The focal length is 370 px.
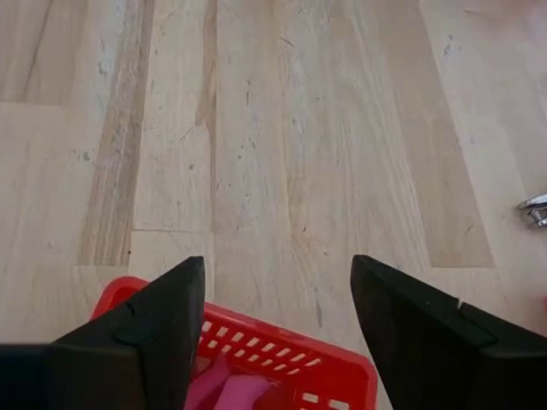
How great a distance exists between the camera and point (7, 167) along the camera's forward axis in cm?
19.6

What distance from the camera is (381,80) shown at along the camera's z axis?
0.978ft

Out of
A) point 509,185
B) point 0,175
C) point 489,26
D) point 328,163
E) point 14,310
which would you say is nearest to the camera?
point 14,310

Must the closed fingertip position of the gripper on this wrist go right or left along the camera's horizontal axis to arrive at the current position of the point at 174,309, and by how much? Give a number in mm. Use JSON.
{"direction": "left", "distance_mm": 21}

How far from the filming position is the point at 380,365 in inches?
3.60

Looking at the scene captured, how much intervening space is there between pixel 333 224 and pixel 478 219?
108 mm

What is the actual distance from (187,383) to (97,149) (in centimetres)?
17.3

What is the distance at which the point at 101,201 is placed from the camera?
0.666ft

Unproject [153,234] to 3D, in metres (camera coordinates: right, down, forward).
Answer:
(-0.068, 0.016, 0.204)

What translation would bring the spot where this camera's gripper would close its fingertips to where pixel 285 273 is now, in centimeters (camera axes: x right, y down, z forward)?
(0.6, 2.1, 10.5)

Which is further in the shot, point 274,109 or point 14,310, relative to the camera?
point 274,109

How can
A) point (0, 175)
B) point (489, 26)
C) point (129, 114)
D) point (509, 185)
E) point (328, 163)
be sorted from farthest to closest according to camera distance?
point (489, 26), point (509, 185), point (328, 163), point (129, 114), point (0, 175)

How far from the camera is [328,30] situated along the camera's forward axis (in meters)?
0.306

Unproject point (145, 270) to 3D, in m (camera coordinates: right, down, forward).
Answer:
(-0.069, 0.035, 0.195)

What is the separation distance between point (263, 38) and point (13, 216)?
0.213m

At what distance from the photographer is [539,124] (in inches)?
12.72

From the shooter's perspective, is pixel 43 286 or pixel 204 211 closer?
pixel 43 286

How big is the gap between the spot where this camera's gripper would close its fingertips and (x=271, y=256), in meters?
0.108

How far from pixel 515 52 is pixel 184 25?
0.979 ft

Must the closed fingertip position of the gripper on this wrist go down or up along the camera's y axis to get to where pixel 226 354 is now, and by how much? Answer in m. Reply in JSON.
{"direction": "down", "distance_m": 0.054}

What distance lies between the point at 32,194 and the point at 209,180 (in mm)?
100

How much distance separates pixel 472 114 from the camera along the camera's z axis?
1.011 ft

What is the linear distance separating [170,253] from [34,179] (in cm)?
8.8

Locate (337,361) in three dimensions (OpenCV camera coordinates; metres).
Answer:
(0.025, 0.062, 0.148)

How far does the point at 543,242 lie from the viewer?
274mm

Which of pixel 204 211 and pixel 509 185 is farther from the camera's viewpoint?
pixel 509 185

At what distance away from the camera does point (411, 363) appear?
0.078 metres
